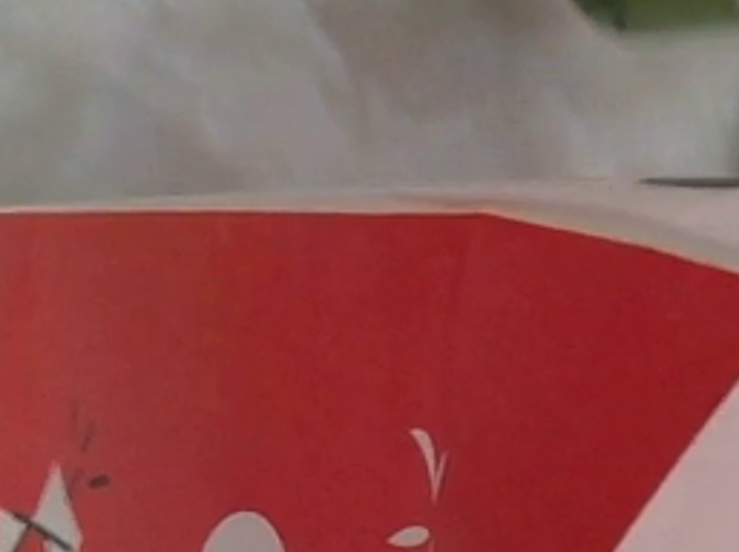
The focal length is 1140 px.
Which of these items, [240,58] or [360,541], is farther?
[240,58]

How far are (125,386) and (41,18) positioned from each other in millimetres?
206

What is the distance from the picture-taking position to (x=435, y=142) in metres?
0.38

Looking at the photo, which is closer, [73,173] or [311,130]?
[73,173]

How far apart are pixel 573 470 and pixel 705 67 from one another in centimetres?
37.9

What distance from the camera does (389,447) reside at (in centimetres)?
9.8

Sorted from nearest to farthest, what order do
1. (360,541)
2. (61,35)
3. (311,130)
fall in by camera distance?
(360,541) < (61,35) < (311,130)

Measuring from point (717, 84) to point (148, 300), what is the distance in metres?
0.33

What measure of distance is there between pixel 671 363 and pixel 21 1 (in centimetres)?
29.9

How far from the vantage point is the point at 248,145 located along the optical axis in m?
0.36

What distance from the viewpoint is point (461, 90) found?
38.5 centimetres

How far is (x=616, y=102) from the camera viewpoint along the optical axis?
410 millimetres

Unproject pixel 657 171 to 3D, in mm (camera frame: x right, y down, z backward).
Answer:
(106, -38, -418)

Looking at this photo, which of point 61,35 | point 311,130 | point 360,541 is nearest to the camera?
point 360,541

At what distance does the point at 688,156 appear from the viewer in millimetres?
423

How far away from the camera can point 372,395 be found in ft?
0.33

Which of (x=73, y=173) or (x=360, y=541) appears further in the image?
(x=73, y=173)

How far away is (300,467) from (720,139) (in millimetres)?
352

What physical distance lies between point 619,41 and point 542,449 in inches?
13.97

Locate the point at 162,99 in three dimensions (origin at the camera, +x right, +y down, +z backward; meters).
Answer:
(-0.061, -0.052, -0.346)

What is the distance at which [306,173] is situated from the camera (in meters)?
0.36

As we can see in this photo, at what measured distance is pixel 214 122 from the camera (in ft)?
1.16

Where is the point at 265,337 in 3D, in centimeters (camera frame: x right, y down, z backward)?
(-1.1, 0.7, -12.2)
